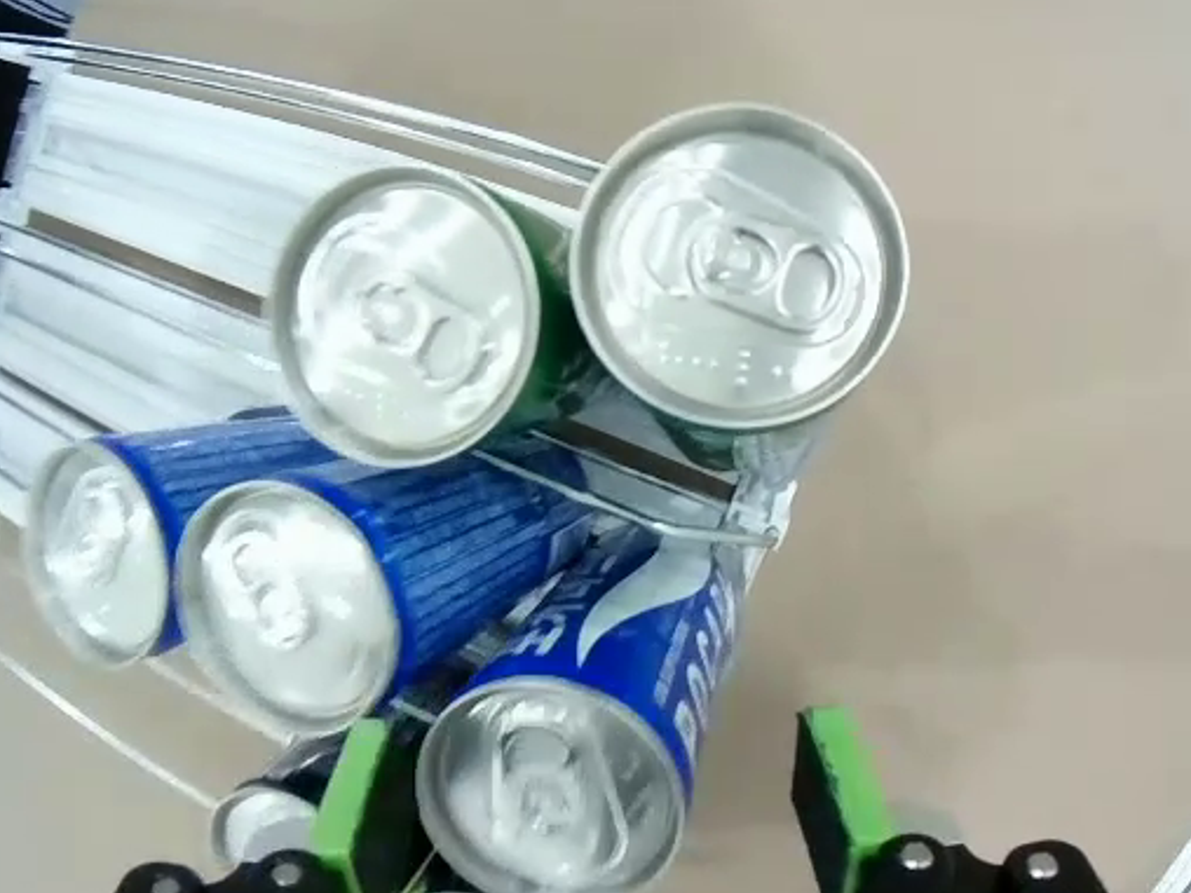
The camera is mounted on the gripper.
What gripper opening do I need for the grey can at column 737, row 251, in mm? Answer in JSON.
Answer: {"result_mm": 51}
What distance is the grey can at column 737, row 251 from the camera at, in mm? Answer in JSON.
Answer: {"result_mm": 124}
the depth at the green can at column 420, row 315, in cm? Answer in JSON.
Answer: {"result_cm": 13.9}
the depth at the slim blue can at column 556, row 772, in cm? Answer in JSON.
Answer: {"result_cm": 14.8}
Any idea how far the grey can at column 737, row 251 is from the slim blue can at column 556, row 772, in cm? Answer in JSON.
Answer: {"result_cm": 9.6}
